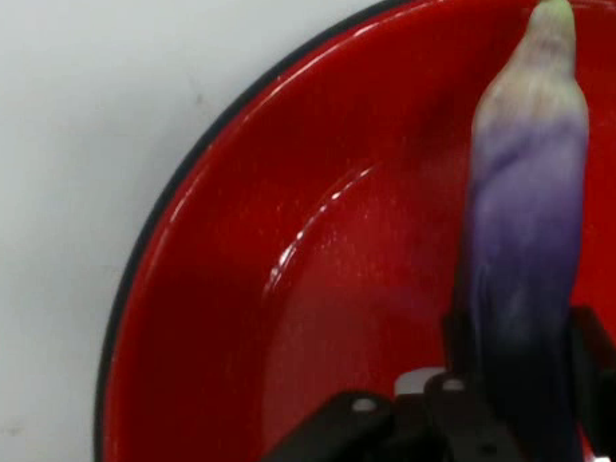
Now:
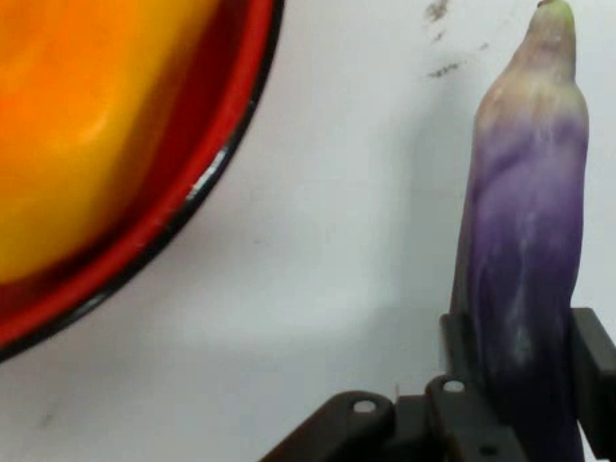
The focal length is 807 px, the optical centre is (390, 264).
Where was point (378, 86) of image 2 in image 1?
out of view
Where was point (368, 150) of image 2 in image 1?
out of view
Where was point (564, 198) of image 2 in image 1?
moved
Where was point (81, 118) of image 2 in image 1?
out of view
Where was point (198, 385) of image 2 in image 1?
out of view
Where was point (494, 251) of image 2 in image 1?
moved
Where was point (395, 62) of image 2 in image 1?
out of view
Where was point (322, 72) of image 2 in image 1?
out of view
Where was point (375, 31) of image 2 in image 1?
out of view
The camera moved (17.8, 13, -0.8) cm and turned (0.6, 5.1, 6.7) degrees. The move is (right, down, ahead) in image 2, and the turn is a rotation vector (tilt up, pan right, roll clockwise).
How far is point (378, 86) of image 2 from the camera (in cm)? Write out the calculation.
Same point in image 1: out of view, so can't triangulate
Estimated depth ~ 25.5 cm
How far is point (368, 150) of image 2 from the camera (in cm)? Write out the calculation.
Same point in image 1: out of view, so can't triangulate
Estimated depth ~ 25.2 cm
